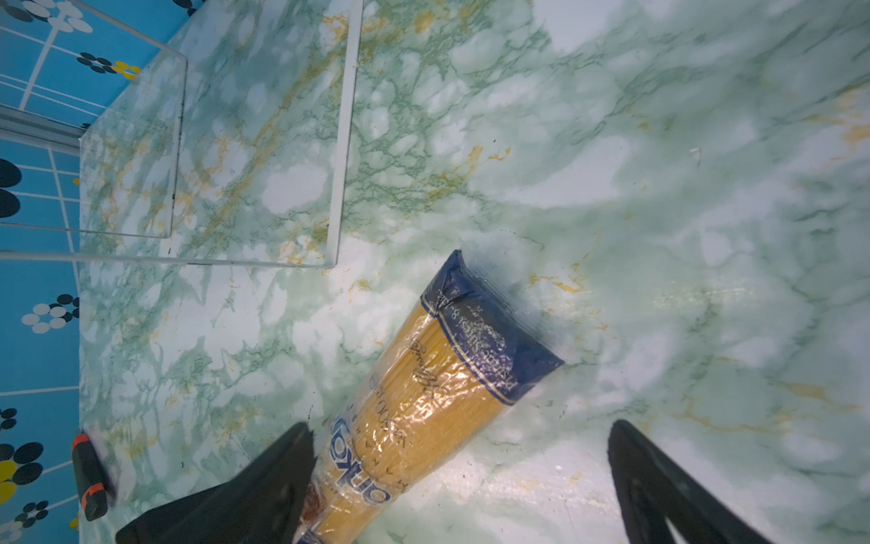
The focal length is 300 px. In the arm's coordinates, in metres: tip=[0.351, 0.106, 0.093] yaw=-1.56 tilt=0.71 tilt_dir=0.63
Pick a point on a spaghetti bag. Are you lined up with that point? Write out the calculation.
Spaghetti bag: at (460, 363)
Where the gripper would land if it went straight down: (500, 394)
Error right in the picture: about -0.018 m
Error up in the picture: about 0.012 m
Picture right, in the arm's axes = (cos(yaw), sin(yaw)) = (cos(-1.56), sin(-1.56)) = (0.011, -1.000)
Picture up, in the arm's axes = (-sin(yaw), cos(yaw)) = (1.000, 0.011)
Move = error right * picture right + error up * picture up = -0.018 * (0.011, -1.000) + 0.012 * (1.000, 0.011) = (0.012, 0.018) m
Goal = tip + move = (0.351, 0.106) + (0.012, 0.018) = (0.363, 0.124) m
Length of the move = sqrt(0.012^2 + 0.018^2) = 0.022 m
Lined up (within 0.02 m)? 0.022 >= 0.02, so no
